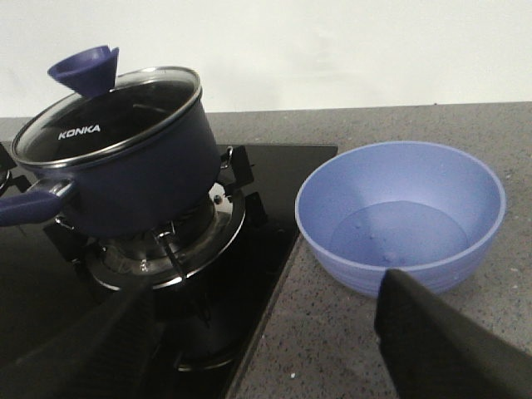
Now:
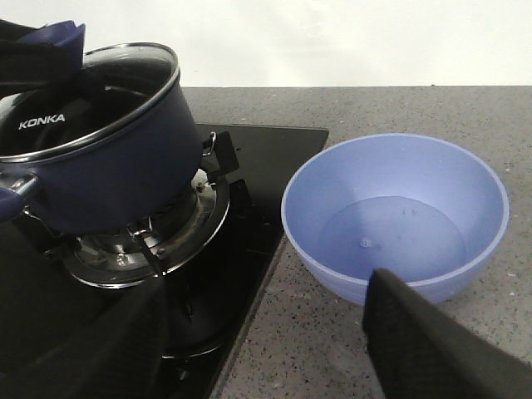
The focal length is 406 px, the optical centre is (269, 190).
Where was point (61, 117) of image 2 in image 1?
[97, 128]
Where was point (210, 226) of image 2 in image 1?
[227, 234]
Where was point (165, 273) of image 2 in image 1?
[185, 276]
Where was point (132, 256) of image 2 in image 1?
[154, 262]
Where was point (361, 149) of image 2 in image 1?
[367, 156]
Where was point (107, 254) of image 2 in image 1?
[131, 261]
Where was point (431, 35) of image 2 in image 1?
[432, 57]
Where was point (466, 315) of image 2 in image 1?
[472, 307]
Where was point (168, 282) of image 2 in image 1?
[186, 286]
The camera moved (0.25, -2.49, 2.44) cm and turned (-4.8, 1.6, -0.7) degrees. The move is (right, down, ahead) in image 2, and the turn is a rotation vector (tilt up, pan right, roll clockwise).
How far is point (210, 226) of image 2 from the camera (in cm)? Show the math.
Same point in image 1: (227, 234)
Lens distortion: small
Corrected for the turn = (227, 234) rotated by (4.8, -1.6, 0.7) degrees = (215, 199)
Shift in y = 199 - 226 = -27 px
Pixels from centre = 199 - 190 = 9 px
Depth = (focal length * move down - pixels from centre * move ahead) / shift = (406 * (-2.49) - 9 * 2.44) / (-27) = (-1010.94 - 21.96) / (-27) = -1032.9 / (-27) = 38.3 cm
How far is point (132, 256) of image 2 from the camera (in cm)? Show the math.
Same point in image 1: (154, 262)
Lens distortion: small
Corrected for the turn = (154, 262) rotated by (4.8, -1.6, 0.7) degrees = (142, 226)
Shift in y = 226 - 256 = -30 px
Pixels from centre = 226 - 190 = 36 px
Depth = (focal length * move down - pixels from centre * move ahead) / shift = (406 * (-2.49) - 36 * 2.44) / (-30) = (-1010.94 - 87.84) / (-30) = -1098.78 / (-30) = 36.6 cm
